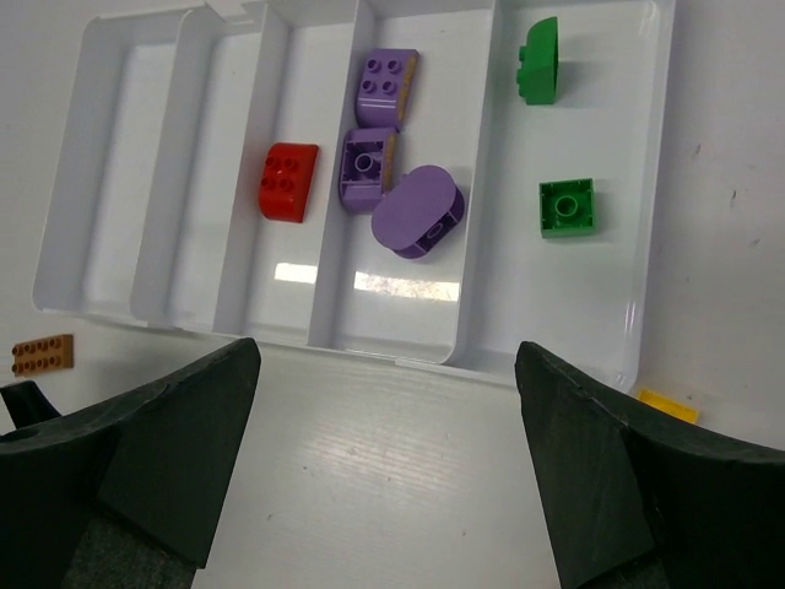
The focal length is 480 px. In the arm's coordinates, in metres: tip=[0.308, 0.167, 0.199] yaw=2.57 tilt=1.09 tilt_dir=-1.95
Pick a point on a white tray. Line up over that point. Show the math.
White tray: at (112, 183)
Spot straight below the gripper: (492, 366)
Error right in the image: about -0.347 m
Error up in the image: about 0.169 m
Image right, in the arm's axes = (cos(yaw), sin(yaw)) = (cos(2.57), sin(2.57)) = (-0.841, 0.541)
Image up, in the arm's axes = (-sin(yaw), cos(yaw)) = (-0.541, -0.841)
Move = error right * image right + error up * image up = -0.347 * (-0.841, 0.541) + 0.169 * (-0.541, -0.841) = (0.200, -0.330) m
New position = tip + move = (0.308, 0.167) + (0.200, -0.330) = (0.508, -0.163) m
Length of the move = sqrt(0.200^2 + (-0.330)^2) = 0.386 m
Already lined up (within 0.02 m)? 0.386 >= 0.02, so no
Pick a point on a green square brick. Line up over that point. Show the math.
Green square brick: at (569, 206)
Spot straight below the gripper: (492, 366)
Error right in the image: about 0.054 m
Error up in the image: about 0.098 m
Image right, in the arm's axes = (cos(yaw), sin(yaw)) = (cos(2.57), sin(2.57)) = (-0.841, 0.541)
Image up, in the arm's axes = (-sin(yaw), cos(yaw)) = (-0.541, -0.841)
Move = error right * image right + error up * image up = 0.054 * (-0.841, 0.541) + 0.098 * (-0.541, -0.841) = (-0.098, -0.053) m
New position = tip + move = (0.308, 0.167) + (-0.098, -0.053) = (0.210, 0.114) m
Length of the move = sqrt((-0.098)^2 + (-0.053)^2) = 0.111 m
Already lined up (within 0.02 m)? 0.111 >= 0.02, so no
